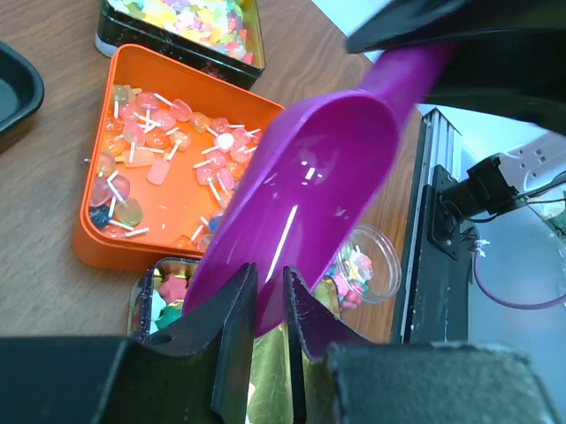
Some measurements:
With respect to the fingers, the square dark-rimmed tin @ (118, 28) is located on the left.
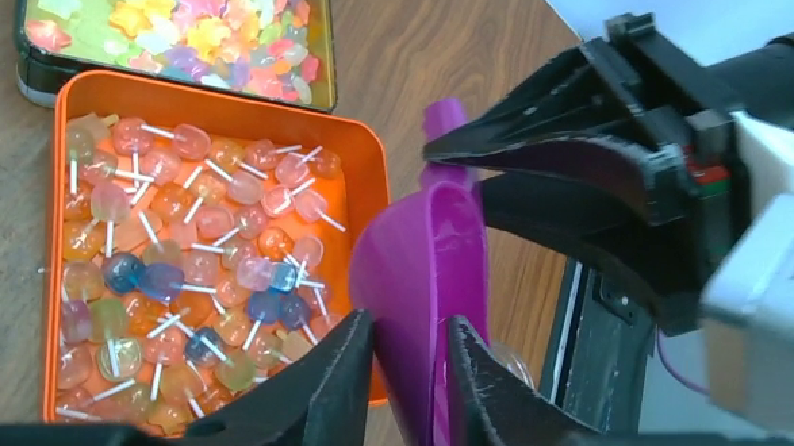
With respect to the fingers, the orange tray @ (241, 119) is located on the left.
